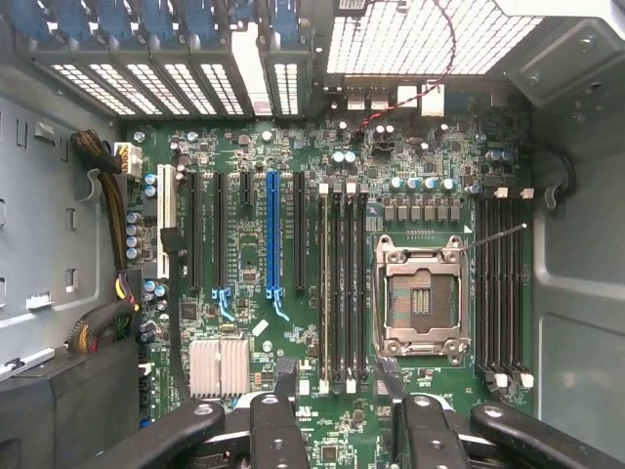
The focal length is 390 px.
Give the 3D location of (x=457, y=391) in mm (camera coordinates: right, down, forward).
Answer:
(118, 122, 307)

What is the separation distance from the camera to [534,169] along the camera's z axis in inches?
12.11

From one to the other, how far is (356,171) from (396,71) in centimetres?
7.8

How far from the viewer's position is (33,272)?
210 mm

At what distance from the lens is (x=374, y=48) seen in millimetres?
235

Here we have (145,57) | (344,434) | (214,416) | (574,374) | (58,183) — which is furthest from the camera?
(344,434)

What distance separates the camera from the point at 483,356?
30.4 centimetres

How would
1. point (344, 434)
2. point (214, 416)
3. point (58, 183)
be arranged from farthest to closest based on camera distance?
point (344, 434) → point (58, 183) → point (214, 416)

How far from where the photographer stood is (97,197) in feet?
0.90

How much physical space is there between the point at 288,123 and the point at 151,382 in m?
0.23

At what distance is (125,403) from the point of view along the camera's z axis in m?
0.26

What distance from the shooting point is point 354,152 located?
307 mm

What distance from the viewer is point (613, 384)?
0.23m

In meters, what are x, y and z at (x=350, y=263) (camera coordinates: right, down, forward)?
(0.030, 0.019, 0.304)

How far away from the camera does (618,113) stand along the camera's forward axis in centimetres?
22.8

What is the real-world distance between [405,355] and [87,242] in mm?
248

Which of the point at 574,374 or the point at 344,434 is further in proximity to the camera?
the point at 344,434

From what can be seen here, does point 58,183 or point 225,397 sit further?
point 225,397

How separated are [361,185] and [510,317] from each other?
0.526 ft

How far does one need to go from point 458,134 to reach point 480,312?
14.4cm

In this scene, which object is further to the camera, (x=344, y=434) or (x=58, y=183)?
(x=344, y=434)

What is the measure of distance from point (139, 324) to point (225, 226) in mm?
101

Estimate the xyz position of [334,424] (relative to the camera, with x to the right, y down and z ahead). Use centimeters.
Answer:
(1.8, 14.7, 30.5)
